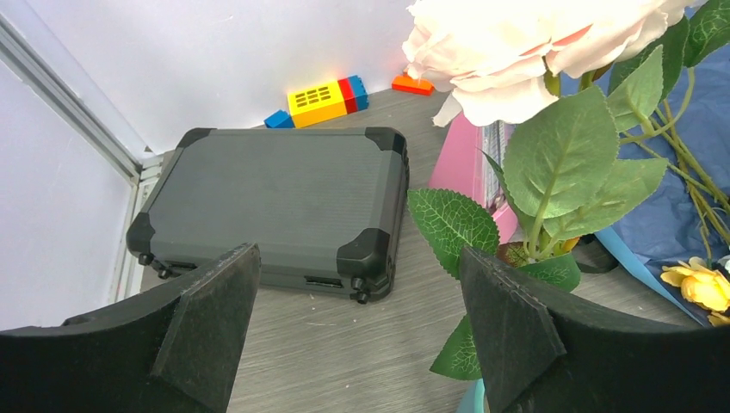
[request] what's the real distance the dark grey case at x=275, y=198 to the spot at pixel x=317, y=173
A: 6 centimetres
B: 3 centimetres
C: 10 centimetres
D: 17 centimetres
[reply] A
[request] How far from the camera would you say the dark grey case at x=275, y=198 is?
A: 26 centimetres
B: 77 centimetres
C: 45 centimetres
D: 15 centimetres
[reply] C
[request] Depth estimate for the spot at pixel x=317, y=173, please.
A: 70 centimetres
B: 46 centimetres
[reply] B
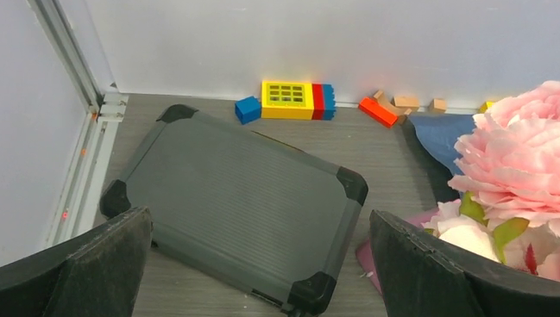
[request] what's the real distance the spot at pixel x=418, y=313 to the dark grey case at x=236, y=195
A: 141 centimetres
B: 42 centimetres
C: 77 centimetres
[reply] B
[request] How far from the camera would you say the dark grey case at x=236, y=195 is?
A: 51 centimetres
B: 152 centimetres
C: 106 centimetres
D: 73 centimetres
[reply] A
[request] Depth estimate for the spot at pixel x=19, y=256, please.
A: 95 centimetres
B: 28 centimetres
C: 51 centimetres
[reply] C
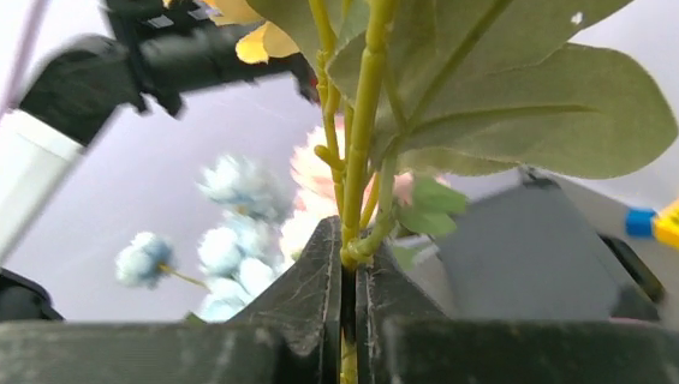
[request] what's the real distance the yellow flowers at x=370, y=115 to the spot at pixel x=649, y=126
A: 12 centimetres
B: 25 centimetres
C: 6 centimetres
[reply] C
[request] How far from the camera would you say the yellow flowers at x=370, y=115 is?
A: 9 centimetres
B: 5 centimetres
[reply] A
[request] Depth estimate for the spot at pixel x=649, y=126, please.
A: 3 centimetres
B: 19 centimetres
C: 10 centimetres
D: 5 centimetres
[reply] C
